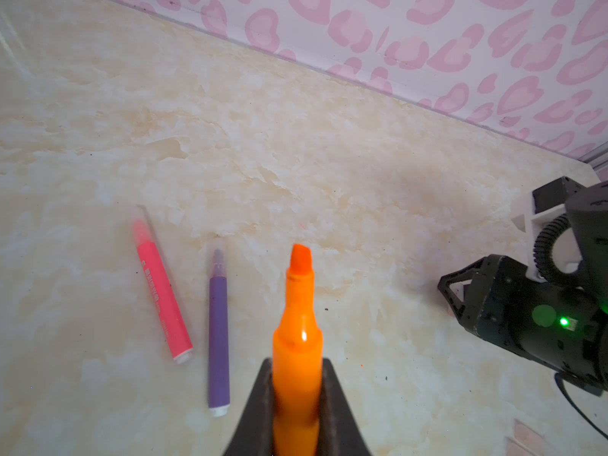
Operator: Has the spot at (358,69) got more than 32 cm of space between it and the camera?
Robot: Yes
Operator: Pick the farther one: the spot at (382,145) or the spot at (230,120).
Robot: The spot at (382,145)
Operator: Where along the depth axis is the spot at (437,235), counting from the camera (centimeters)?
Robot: 35.2 cm
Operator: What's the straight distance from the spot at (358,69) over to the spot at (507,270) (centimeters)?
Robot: 39.8 cm
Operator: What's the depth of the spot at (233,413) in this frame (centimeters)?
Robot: 19.8 cm
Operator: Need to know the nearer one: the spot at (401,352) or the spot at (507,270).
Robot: The spot at (507,270)
